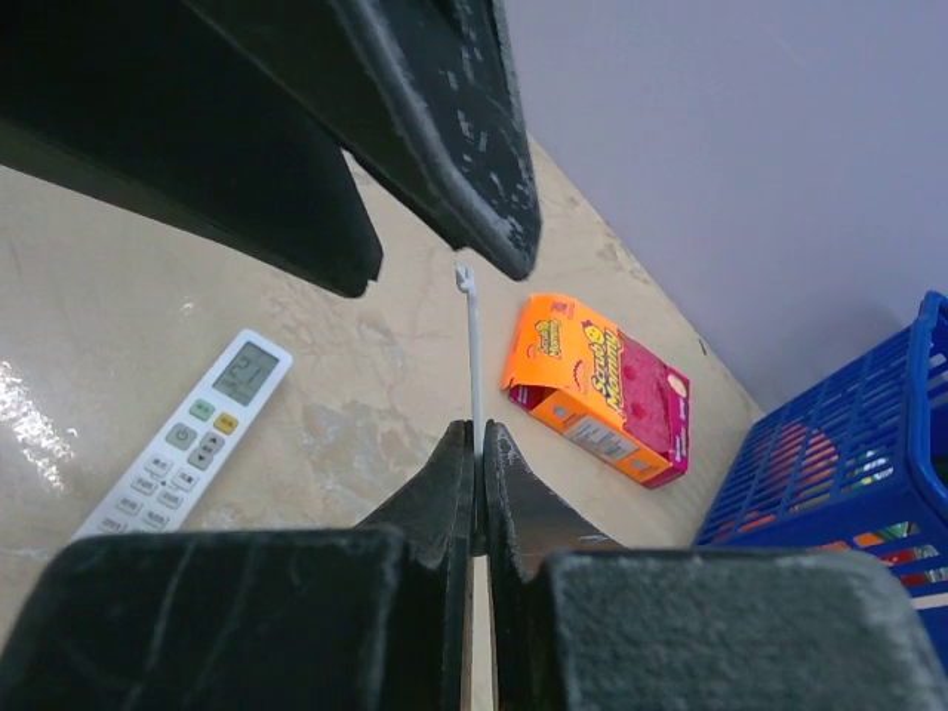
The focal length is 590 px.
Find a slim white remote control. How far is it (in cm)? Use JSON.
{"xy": [166, 480], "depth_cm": 28.2}
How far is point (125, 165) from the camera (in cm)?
8.5
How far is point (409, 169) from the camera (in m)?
0.07
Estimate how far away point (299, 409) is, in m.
0.36
